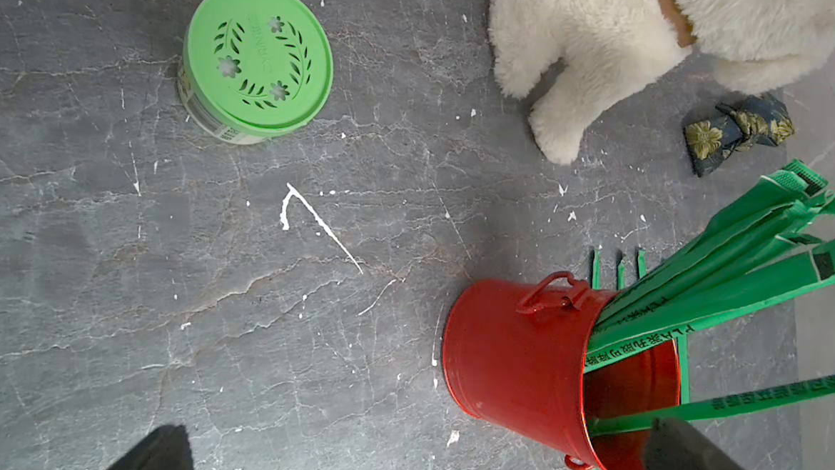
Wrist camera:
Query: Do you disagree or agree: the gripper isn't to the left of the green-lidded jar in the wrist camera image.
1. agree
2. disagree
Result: 1
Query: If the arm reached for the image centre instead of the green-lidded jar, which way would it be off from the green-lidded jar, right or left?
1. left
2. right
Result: 2
